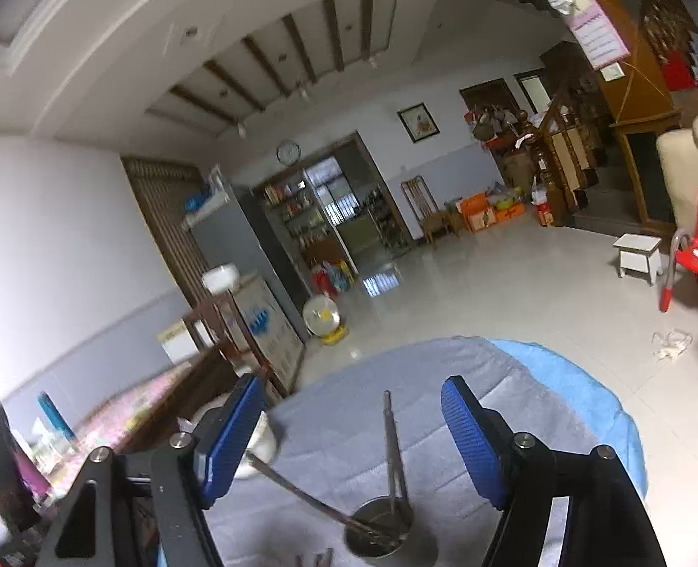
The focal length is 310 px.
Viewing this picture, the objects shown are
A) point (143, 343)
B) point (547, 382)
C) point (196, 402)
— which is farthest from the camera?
point (143, 343)

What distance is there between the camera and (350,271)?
4.799 meters

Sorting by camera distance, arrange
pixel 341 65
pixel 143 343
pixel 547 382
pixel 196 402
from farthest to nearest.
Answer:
pixel 341 65 → pixel 143 343 → pixel 196 402 → pixel 547 382

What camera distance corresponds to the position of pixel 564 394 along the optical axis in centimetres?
35.4

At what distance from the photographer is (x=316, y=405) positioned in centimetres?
71.4

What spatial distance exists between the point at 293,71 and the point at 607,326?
3.858 metres

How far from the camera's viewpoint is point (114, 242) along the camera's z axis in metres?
1.870

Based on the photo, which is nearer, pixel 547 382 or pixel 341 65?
pixel 547 382

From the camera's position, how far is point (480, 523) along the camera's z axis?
259 mm

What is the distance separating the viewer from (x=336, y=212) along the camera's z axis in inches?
195.96

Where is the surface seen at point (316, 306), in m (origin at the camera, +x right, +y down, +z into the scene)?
(-0.290, 0.207, 2.757)

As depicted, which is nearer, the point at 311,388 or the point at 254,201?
the point at 311,388

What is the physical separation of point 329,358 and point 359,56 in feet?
12.272

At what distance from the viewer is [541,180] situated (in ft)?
8.661

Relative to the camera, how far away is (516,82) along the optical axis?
12.785 feet

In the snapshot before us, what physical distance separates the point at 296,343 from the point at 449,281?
1576mm

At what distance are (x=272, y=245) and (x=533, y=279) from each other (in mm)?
2611

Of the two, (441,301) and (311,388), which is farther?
(441,301)

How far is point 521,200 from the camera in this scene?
3904 millimetres

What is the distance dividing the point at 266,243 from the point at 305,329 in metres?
0.992

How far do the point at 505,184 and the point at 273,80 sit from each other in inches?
148.35

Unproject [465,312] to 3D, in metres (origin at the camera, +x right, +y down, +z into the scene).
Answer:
(0.854, 0.207, 2.125)

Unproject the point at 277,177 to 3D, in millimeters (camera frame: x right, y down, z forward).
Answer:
(-1117, -1650, 4495)
